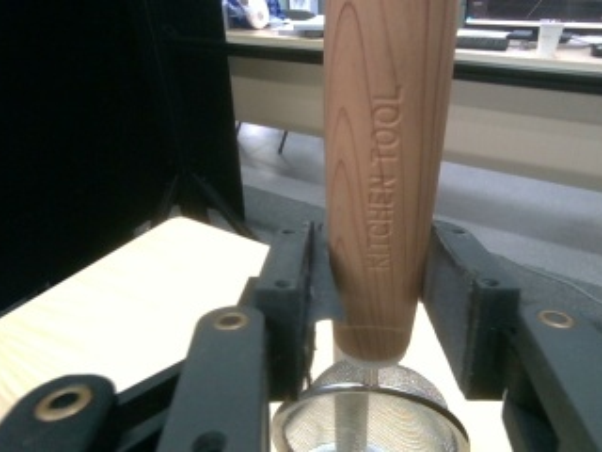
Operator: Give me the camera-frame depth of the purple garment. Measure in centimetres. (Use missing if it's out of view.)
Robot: missing
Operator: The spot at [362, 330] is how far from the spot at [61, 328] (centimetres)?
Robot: Approx. 50.6 centimeters.
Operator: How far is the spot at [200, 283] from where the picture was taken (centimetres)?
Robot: Approx. 54.9 centimeters.
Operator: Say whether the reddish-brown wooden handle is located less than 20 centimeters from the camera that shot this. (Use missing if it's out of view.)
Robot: Yes.
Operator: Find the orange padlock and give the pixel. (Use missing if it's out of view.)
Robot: missing
